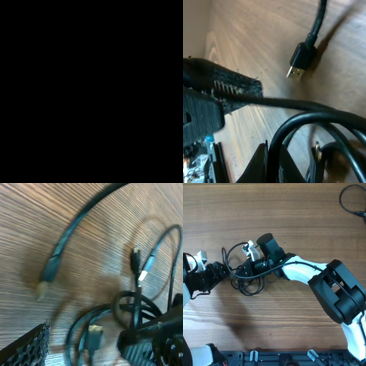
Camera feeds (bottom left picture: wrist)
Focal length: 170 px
Question: Q: how far are the fingertips from the plug near column 94, row 334?
Answer: Around 7.0 centimeters to the plug near column 94, row 334.

